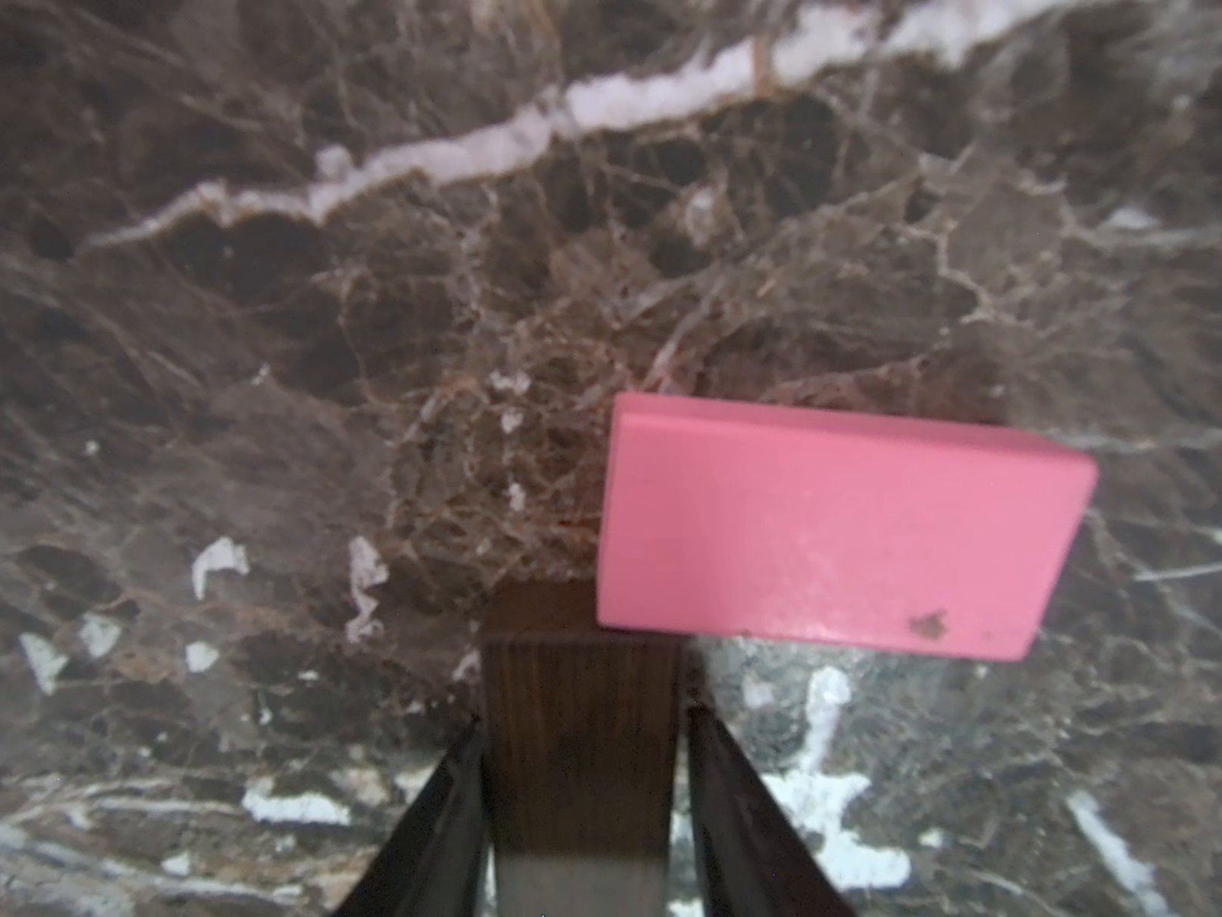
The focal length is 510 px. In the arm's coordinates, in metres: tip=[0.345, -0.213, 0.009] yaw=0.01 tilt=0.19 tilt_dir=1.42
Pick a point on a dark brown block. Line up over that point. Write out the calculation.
Dark brown block: at (579, 682)
Going straight down, the gripper lands at: (592, 746)
Gap right in the image ≈ -0.002 m
Gap up in the image ≈ 0.026 m
Image right, in the arm's axes = (cos(yaw), sin(yaw)) = (cos(0.01), sin(0.01)) = (1.000, 0.010)
Image up, in the arm's axes = (-sin(yaw), cos(yaw)) = (-0.010, 1.000)
Move = gap right × image right + gap up × image up = -0.002 × (1.000, 0.010) + 0.026 × (-0.010, 1.000) = (-0.002, 0.026) m
Goal = tip + move = (0.345, -0.213) + (-0.002, 0.026) = (0.343, -0.187) m
Length of the move = √((-0.002)² + 0.026²) = 0.026 m
Lined up before the move (within 0.02 m)? 0.026 ≥ 0.02, so no
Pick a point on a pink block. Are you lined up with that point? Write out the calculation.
Pink block: at (793, 523)
Going straight down, the gripper lands at: (592, 746)
Gap right in the image ≈ 0.025 m
Gap up in the image ≈ 0.049 m
Image right, in the arm's axes = (cos(yaw), sin(yaw)) = (cos(0.01), sin(0.01)) = (1.000, 0.010)
Image up, in the arm's axes = (-sin(yaw), cos(yaw)) = (-0.010, 1.000)
Move = gap right × image right + gap up × image up = 0.025 × (1.000, 0.010) + 0.049 × (-0.010, 1.000) = (0.025, 0.049) m
Goal = tip + move = (0.345, -0.213) + (0.025, 0.049) = (0.370, -0.164) m
Length of the move = √(0.025² + 0.049²) = 0.055 m
Lined up (within 0.02 m)? 0.055 ≥ 0.02, so no
